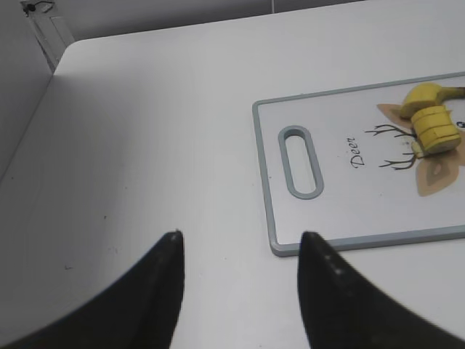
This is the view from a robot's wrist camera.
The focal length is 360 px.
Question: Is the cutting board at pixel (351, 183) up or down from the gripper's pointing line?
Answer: down

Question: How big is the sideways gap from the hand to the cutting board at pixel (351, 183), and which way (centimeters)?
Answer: right 12

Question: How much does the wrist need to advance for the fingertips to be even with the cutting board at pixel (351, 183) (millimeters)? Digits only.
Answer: 255

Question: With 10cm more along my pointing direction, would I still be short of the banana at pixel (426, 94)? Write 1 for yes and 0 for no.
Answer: 1

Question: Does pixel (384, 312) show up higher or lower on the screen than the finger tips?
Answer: lower

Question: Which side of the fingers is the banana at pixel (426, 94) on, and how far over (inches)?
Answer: right 9

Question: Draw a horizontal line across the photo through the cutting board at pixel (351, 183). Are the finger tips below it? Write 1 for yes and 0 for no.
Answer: 1

